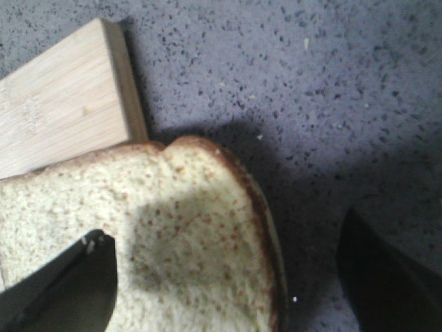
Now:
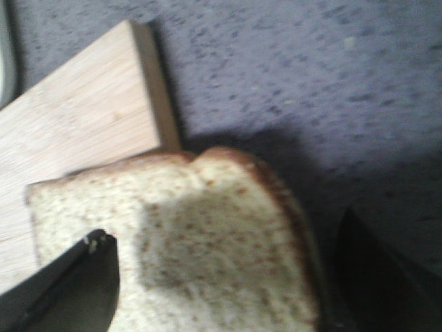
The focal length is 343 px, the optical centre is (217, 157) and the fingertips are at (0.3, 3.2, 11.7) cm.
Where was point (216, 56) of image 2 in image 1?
[186, 55]
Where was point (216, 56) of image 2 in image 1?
[186, 54]
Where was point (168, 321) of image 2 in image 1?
[134, 307]
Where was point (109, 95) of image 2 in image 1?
[79, 91]
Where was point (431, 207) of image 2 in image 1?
[373, 185]
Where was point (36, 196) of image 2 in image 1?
out of view
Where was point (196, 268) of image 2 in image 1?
[163, 252]
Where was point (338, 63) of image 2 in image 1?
[296, 62]
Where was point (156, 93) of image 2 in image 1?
[126, 89]
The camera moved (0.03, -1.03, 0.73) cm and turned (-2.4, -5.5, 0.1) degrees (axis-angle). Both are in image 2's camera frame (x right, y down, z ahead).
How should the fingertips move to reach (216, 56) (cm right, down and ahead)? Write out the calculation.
Same point in image 1: (186, 55)
Lens distortion: small
Without the rotation = (186, 55) rotated by (2.4, 5.5, -0.1) degrees = (219, 40)
Shift in y = 40 - 56 = -16 px
Pixels from centre = 40 - 157 = -117 px
Depth = (focal length * move down - pixels from centre * move ahead) / shift = (343 * (-1.03) - (-117) * 0.73) / (-16) = (-353.29 - (-85.41)) / (-16) = -267.88 / (-16) = 16.7 cm
Right of the camera = (x - centre x) * depth / focal length = (216 - 217) * 16.7 / 343 = 0.0 cm
Down from the camera = (y - centre y) * depth / focal length = (56 - 157) * 16.7 / 343 = -4.9 cm
Offset = (right, down, depth) - fingertips = (0.0, -4.9, 16.7) - (0.3, 3.2, 11.7) = (-0.3, -8.1, 5.0) cm
Is that point where the fingertips would close? no
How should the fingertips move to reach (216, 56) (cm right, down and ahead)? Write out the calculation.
Same point in image 1: (186, 54)
Lens distortion: small
Without the rotation = (186, 54) rotated by (2.4, 5.5, -0.1) degrees = (219, 39)
Shift in y = 39 - 56 = -17 px
Pixels from centre = 39 - 157 = -118 px
Depth = (focal length * move down - pixels from centre * move ahead) / shift = (343 * (-1.03) - (-118) * 0.73) / (-17) = (-353.29 - (-86.14)) / (-17) = -267.15 / (-17) = 15.7 cm
Right of the camera = (x - centre x) * depth / focal length = (216 - 217) * 15.7 / 343 = 0.0 cm
Down from the camera = (y - centre y) * depth / focal length = (56 - 157) * 15.7 / 343 = -4.6 cm
Offset = (right, down, depth) - fingertips = (0.0, -4.6, 15.7) - (0.3, 3.2, 11.7) = (-0.3, -7.8, 4.0) cm
Is that point where the fingertips would close? no
